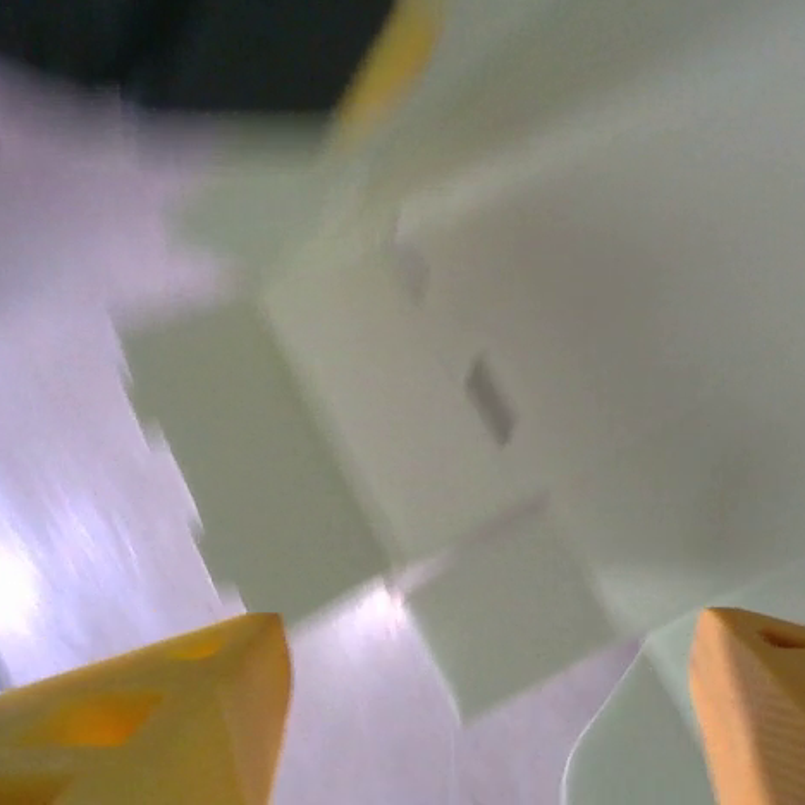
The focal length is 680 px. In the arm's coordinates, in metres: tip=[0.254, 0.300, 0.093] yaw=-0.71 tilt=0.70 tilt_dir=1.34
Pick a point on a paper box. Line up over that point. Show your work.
Paper box: at (625, 291)
Spot straight below the gripper: (603, 582)
Gap right in the image ~ 0.007 m
Gap up in the image ~ 0.071 m
Image right, in the arm's axes = (cos(yaw), sin(yaw)) = (cos(-0.71), sin(-0.71)) = (0.758, -0.652)
Image up, in the arm's axes = (-sin(yaw), cos(yaw)) = (0.652, 0.758)
Move = gap right * image right + gap up * image up = 0.007 * (0.758, -0.652) + 0.071 * (0.652, 0.758) = (0.052, 0.049) m
Target = tip + move = (0.254, 0.300) + (0.052, 0.049) = (0.306, 0.349) m
Length of the move = sqrt(0.052**2 + 0.049**2) = 0.071 m
Lined up already (within 0.02 m)? 0.071 >= 0.02, so no
